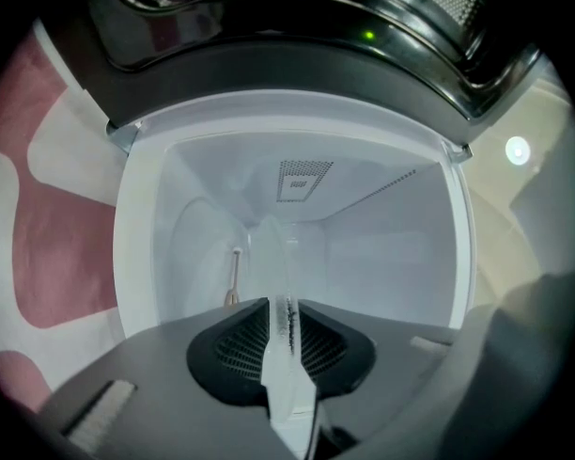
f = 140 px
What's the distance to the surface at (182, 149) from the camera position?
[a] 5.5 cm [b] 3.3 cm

a

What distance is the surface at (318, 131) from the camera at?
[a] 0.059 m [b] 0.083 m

a

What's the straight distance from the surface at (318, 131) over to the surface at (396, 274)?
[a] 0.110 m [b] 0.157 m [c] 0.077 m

b

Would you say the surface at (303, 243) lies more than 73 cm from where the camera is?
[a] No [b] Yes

a

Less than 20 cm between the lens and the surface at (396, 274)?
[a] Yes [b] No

a

